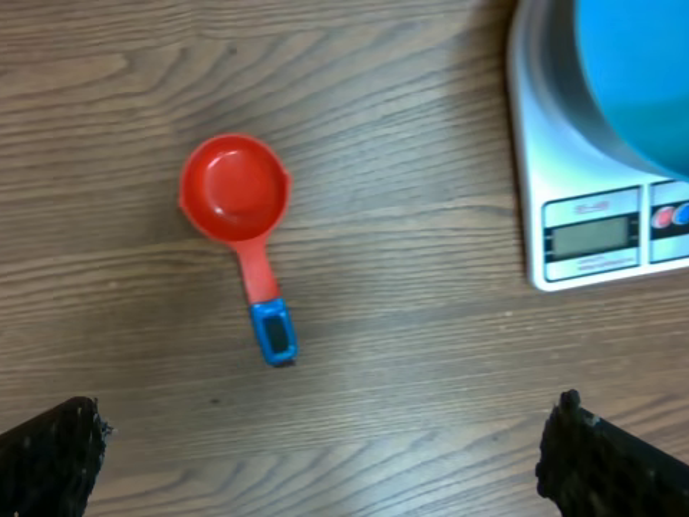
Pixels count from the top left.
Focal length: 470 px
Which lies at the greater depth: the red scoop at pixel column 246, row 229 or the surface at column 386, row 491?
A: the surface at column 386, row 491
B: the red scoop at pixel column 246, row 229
A: the surface at column 386, row 491
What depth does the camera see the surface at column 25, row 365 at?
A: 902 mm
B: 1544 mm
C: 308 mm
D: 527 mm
C: 308 mm
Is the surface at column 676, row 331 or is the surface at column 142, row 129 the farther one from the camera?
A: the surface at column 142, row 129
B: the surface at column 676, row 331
B: the surface at column 676, row 331
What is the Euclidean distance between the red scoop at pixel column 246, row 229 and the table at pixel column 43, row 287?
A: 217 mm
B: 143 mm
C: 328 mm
B: 143 mm
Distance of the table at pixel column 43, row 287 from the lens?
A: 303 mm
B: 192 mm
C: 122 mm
A: 303 mm
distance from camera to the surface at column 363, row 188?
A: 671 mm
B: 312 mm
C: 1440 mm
B: 312 mm
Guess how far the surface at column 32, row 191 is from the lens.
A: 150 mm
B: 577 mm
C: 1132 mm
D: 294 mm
D: 294 mm
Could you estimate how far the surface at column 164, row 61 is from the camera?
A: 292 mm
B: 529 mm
A: 292 mm
